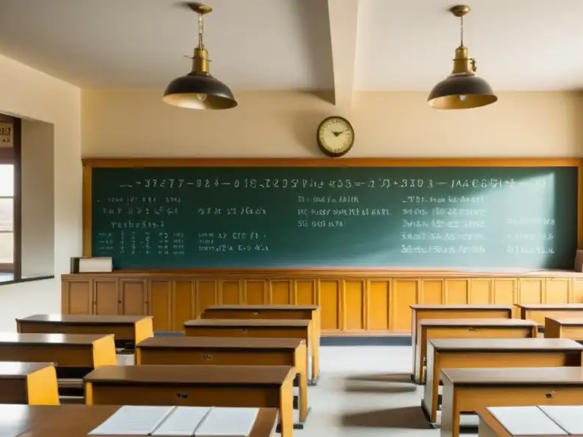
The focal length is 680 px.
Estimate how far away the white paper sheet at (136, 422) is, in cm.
201.2
